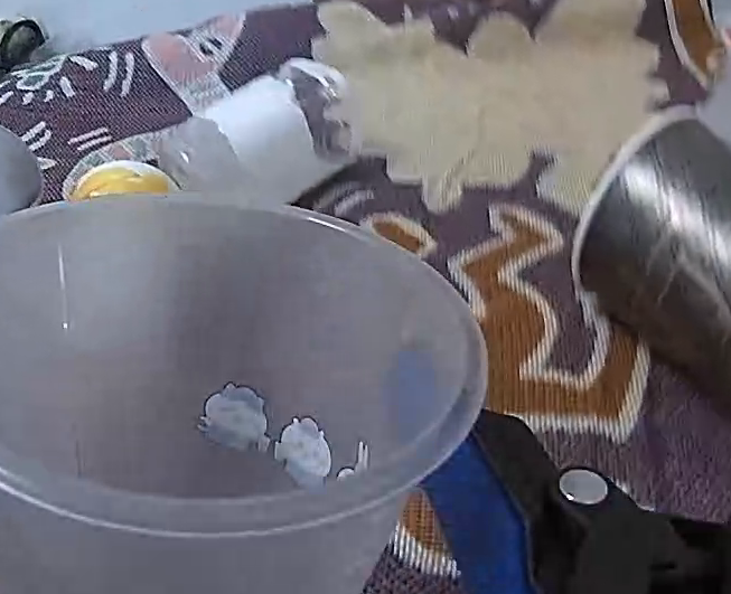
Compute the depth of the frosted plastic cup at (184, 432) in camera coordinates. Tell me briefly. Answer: Roughly 13.8 cm from the viewpoint.
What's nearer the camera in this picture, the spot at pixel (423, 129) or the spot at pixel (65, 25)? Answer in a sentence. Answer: The spot at pixel (423, 129) is nearer the lens.
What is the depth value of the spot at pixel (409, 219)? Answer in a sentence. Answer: I'd say 37.1 cm.
